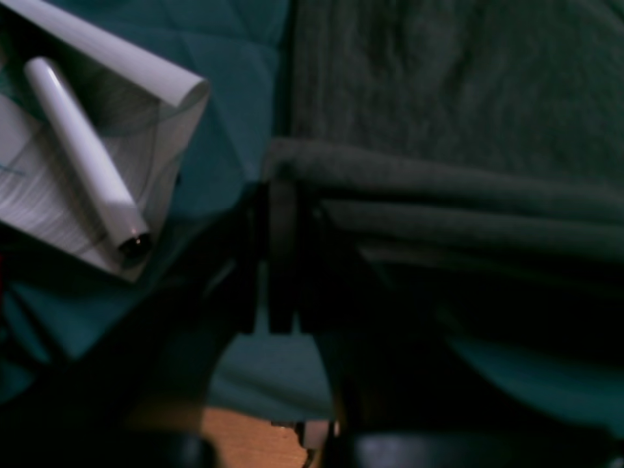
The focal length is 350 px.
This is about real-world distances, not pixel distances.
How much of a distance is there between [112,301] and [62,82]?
0.350 feet

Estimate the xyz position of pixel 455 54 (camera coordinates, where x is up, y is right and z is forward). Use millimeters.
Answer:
(90, 72, 186)

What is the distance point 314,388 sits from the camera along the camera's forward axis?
174 mm

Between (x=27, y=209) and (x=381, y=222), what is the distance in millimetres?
167

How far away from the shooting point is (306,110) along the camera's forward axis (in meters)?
0.178

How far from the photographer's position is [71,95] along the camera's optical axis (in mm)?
156

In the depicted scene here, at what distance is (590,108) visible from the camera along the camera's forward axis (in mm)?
188

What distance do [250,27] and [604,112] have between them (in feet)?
0.598

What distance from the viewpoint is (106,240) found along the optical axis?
165 mm

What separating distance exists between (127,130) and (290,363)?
0.138 m

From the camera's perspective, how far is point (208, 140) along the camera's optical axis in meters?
0.175

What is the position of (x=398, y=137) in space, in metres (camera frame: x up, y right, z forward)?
(0.047, 0.041, 0.177)

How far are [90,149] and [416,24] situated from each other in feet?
0.564

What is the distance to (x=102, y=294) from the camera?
0.545 feet

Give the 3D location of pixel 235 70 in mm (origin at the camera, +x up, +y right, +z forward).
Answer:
(83, -39, 178)

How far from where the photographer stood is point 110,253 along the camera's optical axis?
6.42 inches

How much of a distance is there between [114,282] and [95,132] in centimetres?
7.4

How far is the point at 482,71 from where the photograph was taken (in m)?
0.185
